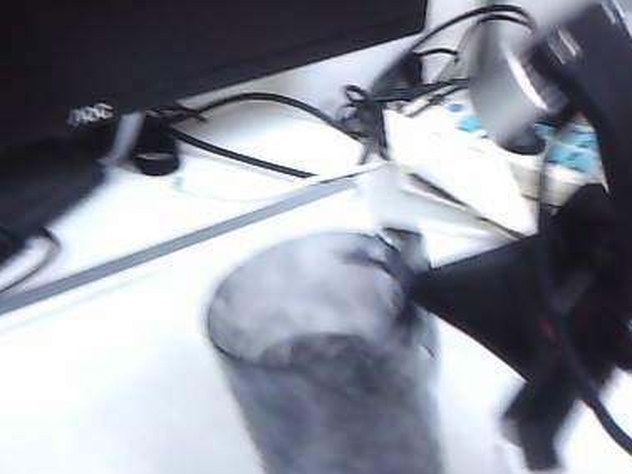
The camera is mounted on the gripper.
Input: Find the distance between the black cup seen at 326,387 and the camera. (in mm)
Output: 253
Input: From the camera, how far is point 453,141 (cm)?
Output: 63.4
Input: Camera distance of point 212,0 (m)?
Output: 0.446
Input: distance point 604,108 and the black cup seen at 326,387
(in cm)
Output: 12.5
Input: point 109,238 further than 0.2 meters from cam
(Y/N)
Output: Y
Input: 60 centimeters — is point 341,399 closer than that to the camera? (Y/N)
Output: Y
